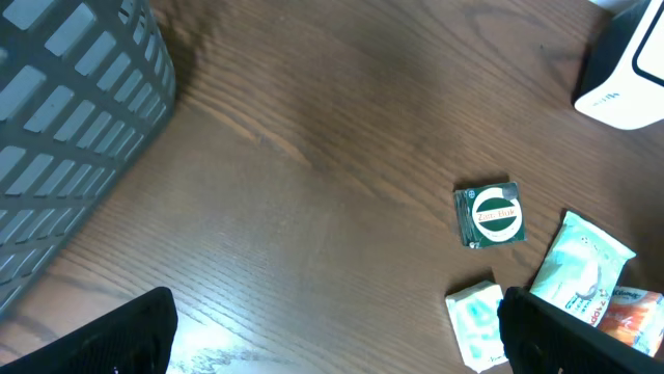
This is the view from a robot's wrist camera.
Q: farther from camera: point (590, 169) or point (269, 124)?
a) point (590, 169)
b) point (269, 124)
A: a)
Q: What's the distance from my viewpoint to point (230, 178)?
a) 33.3 cm
b) 167.5 cm
c) 97.7 cm
d) 57.0 cm
A: a)
Q: So how far away from us is point (321, 343) in this picture?
a) 305.3 cm
b) 69.3 cm
c) 33.0 cm
d) 145.4 cm
A: c)
Q: Find the distance between point (453, 250) and the camera.
a) 65.4 cm
b) 214.0 cm
c) 36.2 cm
d) 118.3 cm
A: c)
Q: How far from the camera would you say point (76, 274) is?
a) 66.1 cm
b) 30.2 cm
A: b)
Q: From the camera, how far is point (396, 239)?
a) 22.2 cm
b) 35.3 cm
A: b)
Q: Compute the norm of the vector from point (453, 250) to point (76, 274).
a) 36.7 cm
b) 78.4 cm
A: a)
Q: For the log: distance between point (321, 343) and point (396, 239)?
a) 21.8 cm
b) 12.8 cm
c) 37.0 cm
d) 7.6 cm
A: b)
